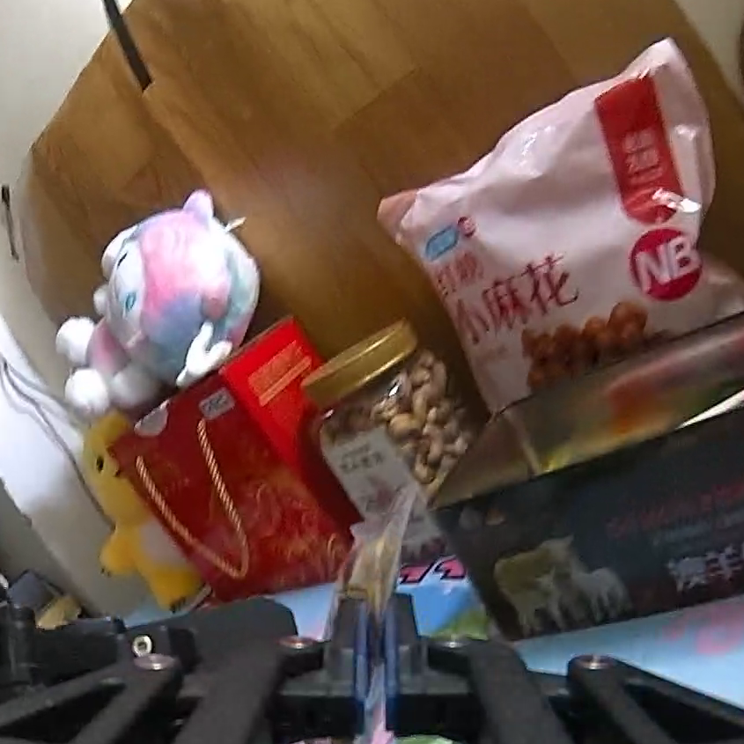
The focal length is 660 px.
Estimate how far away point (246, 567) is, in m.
0.538
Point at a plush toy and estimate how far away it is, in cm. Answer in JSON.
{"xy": [174, 304], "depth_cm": 49.0}
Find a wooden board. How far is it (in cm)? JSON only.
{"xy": [335, 49], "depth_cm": 41.5}
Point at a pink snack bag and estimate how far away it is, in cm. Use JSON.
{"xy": [561, 256], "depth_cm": 36.4}
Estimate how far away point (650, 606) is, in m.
0.270
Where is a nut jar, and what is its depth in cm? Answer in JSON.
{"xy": [394, 427], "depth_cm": 43.0}
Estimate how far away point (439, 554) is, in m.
0.461
